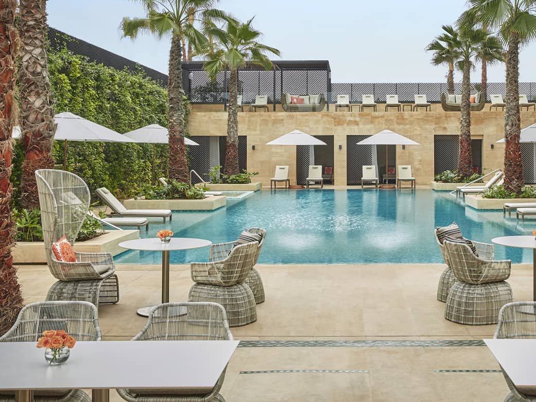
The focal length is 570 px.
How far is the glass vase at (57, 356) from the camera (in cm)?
238.9
